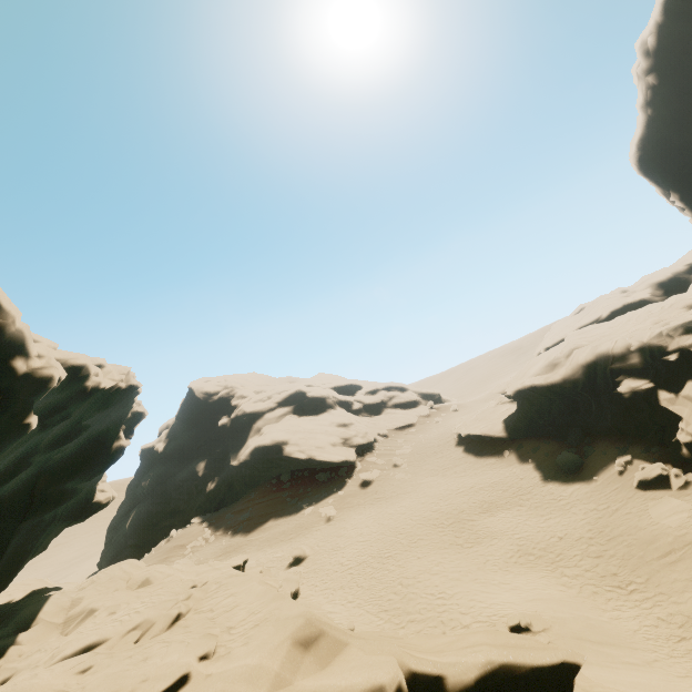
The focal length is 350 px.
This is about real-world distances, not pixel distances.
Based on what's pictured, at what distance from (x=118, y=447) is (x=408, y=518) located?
1931cm

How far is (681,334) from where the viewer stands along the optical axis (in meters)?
19.0

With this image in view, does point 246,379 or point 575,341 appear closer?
point 575,341

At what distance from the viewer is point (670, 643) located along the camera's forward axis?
11803 mm

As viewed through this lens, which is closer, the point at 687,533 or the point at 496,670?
the point at 496,670

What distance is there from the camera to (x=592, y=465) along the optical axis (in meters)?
22.6

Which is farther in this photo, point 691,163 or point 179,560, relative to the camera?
point 179,560

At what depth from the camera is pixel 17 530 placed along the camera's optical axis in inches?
537

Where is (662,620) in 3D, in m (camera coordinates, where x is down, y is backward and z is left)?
(9.68, -12.57, -11.15)

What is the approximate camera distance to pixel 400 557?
2085 cm

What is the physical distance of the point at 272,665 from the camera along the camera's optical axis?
7.13 metres

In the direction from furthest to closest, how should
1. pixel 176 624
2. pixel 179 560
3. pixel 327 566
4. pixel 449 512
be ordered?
pixel 179 560 → pixel 449 512 → pixel 327 566 → pixel 176 624

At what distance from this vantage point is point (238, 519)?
3766 cm

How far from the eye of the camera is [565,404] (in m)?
27.3

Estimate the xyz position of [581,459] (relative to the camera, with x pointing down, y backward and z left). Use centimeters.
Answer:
(750, -2342, -1549)

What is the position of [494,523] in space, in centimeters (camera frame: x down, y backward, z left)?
(1101, -2196, -913)

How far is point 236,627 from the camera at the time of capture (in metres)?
8.75

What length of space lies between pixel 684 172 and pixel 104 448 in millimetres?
40674

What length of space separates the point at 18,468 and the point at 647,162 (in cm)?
4225

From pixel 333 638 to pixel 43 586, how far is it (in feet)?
58.1

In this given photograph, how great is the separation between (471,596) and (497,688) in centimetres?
1025

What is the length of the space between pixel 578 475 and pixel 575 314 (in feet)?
98.2

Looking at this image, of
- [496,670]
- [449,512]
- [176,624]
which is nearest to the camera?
[496,670]
